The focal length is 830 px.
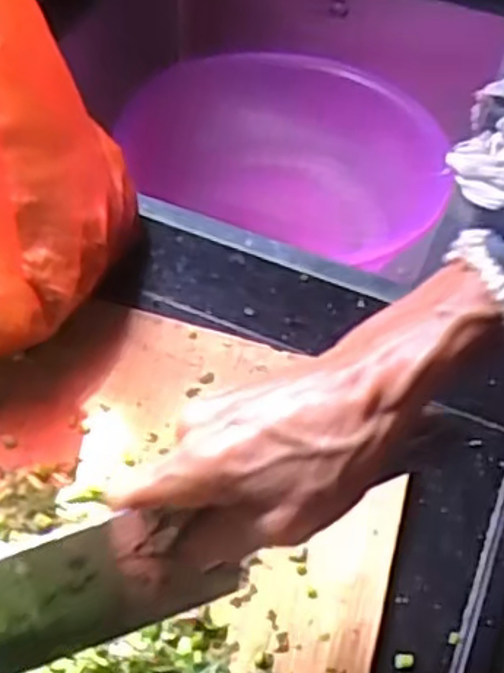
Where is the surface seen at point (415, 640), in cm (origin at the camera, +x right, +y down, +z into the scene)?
(8.7, 16.3, 45.4)

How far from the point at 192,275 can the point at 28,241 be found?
0.15 meters

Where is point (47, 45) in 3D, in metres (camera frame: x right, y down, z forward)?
(-0.120, -0.171, 0.483)

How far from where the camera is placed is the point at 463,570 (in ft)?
1.57

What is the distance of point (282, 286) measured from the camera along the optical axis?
0.62 m

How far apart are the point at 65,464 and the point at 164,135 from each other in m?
0.61

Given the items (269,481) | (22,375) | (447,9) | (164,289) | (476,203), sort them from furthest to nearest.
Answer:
(447,9) → (476,203) → (164,289) → (22,375) → (269,481)

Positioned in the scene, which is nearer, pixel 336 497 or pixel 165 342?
pixel 336 497

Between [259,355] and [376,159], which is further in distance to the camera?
[376,159]

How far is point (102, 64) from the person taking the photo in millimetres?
1208

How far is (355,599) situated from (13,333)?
24.3 centimetres

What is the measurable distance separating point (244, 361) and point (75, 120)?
187 millimetres

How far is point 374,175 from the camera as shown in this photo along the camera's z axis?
0.99m

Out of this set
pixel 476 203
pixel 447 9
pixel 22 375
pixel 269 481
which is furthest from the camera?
pixel 447 9

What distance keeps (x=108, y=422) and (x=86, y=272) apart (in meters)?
0.09

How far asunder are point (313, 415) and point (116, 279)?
30.6 cm

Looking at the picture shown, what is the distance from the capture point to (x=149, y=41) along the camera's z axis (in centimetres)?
114.3

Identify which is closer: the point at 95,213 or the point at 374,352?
the point at 374,352

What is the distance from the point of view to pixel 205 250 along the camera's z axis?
2.075 ft

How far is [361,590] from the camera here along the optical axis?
456 mm

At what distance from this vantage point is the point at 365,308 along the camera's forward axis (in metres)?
0.60

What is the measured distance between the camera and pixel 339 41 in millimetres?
1026

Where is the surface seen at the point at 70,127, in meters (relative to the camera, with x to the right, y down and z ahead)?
(-0.112, -0.129, 0.510)
